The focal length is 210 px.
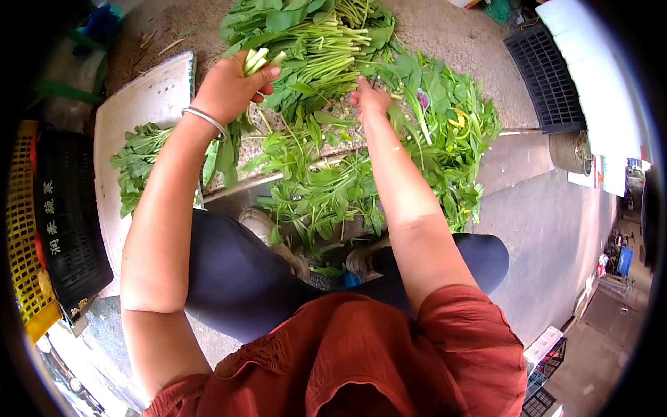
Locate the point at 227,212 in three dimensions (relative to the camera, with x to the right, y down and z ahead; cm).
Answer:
(-34.7, -1.9, 63.1)

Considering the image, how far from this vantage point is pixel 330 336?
18.9 centimetres

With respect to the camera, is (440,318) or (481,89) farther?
(481,89)

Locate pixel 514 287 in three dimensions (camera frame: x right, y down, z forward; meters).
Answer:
(1.070, 0.414, 0.888)

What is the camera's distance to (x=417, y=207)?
284mm

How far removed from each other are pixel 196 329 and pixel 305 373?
0.881 m

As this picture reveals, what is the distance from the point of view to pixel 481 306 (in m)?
0.159

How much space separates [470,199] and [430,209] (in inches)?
15.72

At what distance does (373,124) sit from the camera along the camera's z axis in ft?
1.132

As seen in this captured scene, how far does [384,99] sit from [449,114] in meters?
0.183

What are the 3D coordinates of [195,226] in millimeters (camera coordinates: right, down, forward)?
(-174, 10, 226)

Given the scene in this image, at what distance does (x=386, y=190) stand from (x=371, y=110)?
15.7 centimetres

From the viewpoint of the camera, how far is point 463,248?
0.358 m

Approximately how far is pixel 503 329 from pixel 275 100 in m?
0.522

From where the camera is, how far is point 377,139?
338mm

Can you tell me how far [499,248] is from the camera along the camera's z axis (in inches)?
13.06

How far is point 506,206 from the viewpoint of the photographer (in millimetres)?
781

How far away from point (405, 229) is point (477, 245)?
194 millimetres

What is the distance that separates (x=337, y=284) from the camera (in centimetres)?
74.4
